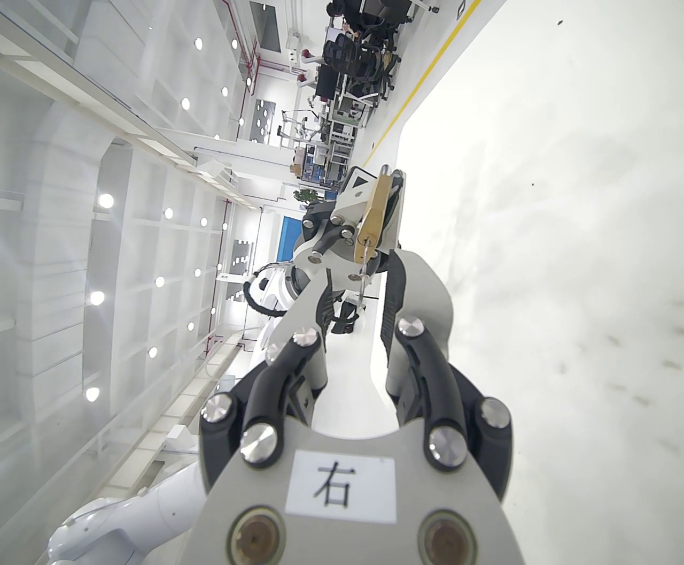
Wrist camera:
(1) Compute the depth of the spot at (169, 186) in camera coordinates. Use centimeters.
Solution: 466.9
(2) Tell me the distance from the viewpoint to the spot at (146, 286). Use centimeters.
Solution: 434.9
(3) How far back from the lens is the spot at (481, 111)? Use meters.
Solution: 0.295
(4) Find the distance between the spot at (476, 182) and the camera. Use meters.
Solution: 0.292
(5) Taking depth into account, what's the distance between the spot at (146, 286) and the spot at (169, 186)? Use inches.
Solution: 75.6
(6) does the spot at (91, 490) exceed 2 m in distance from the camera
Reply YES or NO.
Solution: YES
